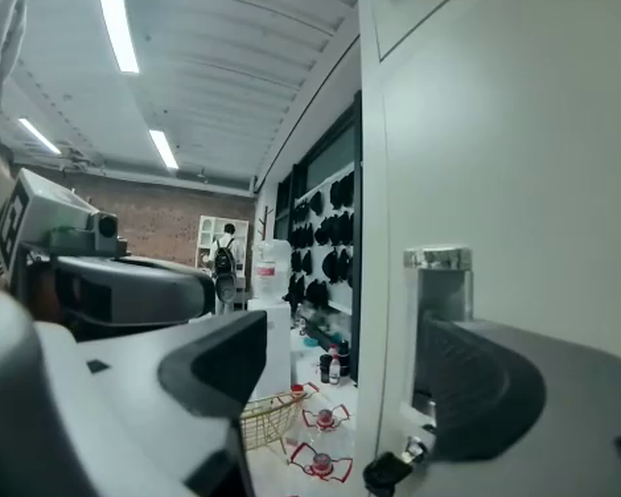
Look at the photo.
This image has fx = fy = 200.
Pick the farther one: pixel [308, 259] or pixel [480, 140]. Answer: pixel [308, 259]
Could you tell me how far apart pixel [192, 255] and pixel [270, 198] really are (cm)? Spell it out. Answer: two hundred eleven centimetres
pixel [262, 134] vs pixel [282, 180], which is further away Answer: pixel [282, 180]
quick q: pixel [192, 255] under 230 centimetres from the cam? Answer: no
